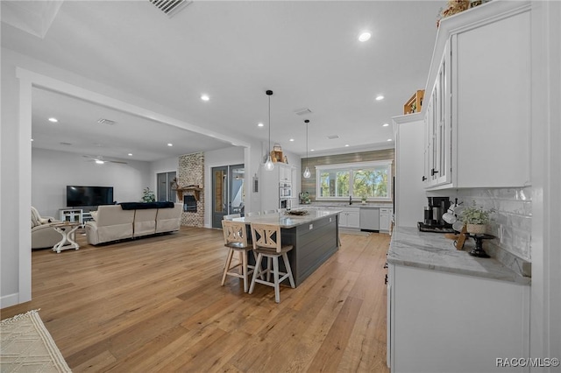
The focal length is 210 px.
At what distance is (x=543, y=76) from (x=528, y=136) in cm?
27

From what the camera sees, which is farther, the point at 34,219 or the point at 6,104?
the point at 34,219

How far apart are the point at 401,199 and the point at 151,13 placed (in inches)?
130

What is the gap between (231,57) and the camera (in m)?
2.47

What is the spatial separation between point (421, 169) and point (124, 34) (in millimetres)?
3535

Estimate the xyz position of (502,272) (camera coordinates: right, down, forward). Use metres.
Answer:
(1.14, 0.44, 1.10)

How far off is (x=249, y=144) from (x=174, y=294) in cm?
411

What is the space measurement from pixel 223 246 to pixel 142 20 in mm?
4212

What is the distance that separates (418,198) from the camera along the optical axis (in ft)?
8.75

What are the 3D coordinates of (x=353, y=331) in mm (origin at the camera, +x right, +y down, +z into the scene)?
(665, 1318, 1948)

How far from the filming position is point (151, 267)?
3.62 meters

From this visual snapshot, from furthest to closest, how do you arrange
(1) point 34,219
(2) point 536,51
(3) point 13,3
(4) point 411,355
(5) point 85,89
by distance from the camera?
1. (1) point 34,219
2. (5) point 85,89
3. (3) point 13,3
4. (4) point 411,355
5. (2) point 536,51

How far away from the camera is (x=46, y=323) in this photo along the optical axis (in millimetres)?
2055

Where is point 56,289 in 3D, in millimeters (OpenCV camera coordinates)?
(-2900, 1334, 2777)

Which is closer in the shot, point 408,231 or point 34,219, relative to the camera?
point 408,231

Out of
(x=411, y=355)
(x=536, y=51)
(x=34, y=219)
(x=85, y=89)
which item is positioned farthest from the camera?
(x=34, y=219)

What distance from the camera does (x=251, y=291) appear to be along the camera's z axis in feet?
8.79

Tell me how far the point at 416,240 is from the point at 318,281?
1587 mm

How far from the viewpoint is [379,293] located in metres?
2.66

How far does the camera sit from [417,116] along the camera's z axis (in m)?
2.53

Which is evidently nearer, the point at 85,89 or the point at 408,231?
the point at 408,231

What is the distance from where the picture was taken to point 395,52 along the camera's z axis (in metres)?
2.35

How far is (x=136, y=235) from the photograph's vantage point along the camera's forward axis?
18.7 ft
